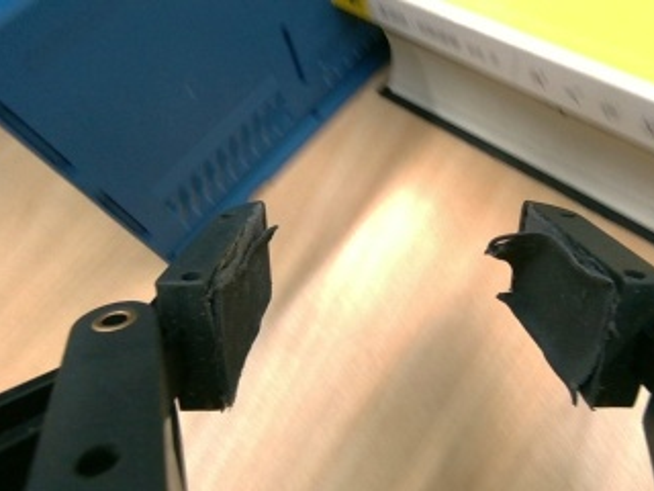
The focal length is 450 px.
The distance between the camera and the spot at (454, 342) comes out to 133 mm.
The direct distance between the spot at (5, 156) and the spot at (231, 86) works out to 156 mm.
Looking through the camera, the spot at (231, 86) is about 153 mm away.
Of the spot at (74, 142) and the spot at (207, 277), the shallower in depth is the spot at (207, 277).
The nearer to the camera, of the spot at (587, 183) and the spot at (610, 393), is the spot at (610, 393).
From the viewpoint of this photo, the spot at (5, 156) is 238 mm away.
The 3D distance between the spot at (610, 393) and the spot at (454, 342) comes to 63 mm.
